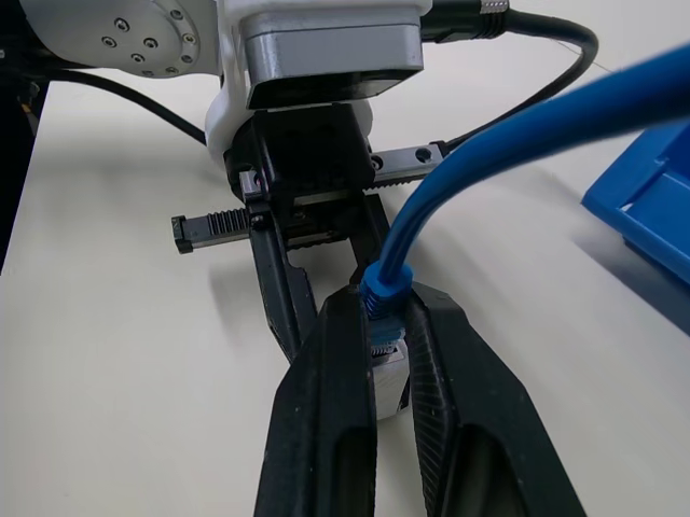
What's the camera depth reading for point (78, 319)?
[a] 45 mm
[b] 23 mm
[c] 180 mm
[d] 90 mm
[c]
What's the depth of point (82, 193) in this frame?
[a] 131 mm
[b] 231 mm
[b]
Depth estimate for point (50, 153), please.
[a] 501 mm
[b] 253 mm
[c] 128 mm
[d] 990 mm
[b]
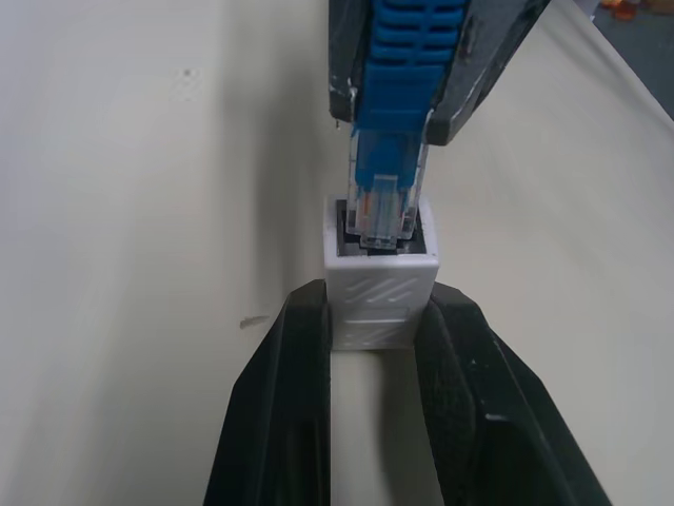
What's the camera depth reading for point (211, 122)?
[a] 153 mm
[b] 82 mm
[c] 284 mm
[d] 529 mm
[a]
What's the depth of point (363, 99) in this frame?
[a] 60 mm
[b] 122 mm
[a]
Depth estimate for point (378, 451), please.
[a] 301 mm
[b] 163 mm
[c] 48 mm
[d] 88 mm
[d]
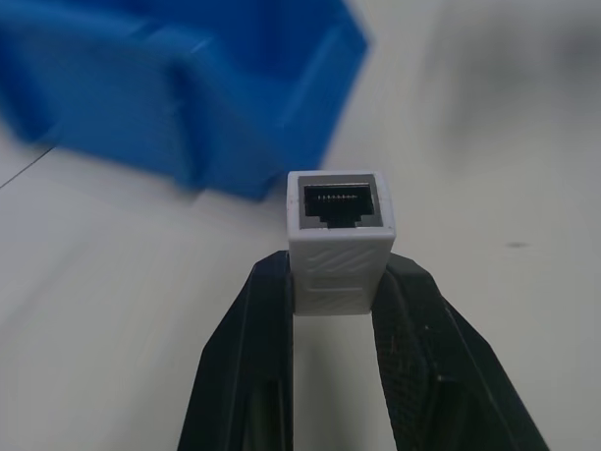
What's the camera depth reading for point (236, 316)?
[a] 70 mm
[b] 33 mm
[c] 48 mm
[a]
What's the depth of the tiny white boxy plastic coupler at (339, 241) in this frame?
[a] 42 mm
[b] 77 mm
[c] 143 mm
[b]
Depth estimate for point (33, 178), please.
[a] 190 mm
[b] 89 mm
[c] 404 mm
[a]
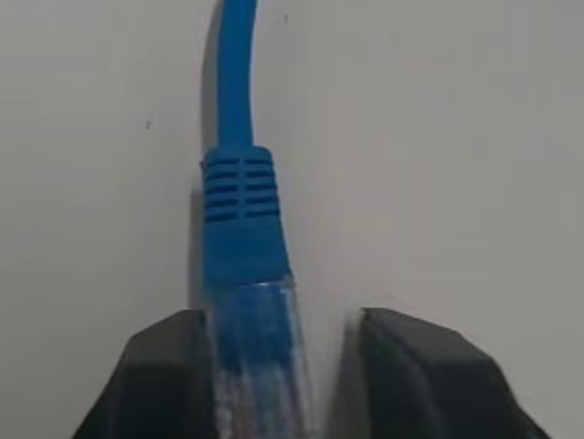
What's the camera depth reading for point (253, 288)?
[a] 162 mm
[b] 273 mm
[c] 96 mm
[c]
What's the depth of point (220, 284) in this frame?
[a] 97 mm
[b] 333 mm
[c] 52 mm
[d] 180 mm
[a]
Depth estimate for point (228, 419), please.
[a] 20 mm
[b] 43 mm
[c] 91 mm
[c]
